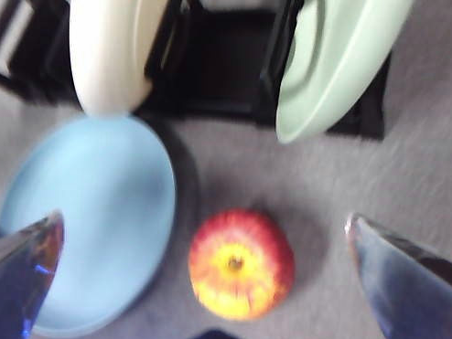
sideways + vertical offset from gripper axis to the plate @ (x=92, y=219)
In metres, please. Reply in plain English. It's 0.108 m left and 0.133 m down.
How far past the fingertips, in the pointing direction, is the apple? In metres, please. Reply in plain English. Something like 0.099 m.
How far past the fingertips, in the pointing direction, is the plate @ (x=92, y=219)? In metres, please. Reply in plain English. Something like 0.220 m.
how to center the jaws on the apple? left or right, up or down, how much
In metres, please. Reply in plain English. Jog 0.020 m right and 0.092 m down.
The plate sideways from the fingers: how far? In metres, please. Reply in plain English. Something like 0.108 m left.
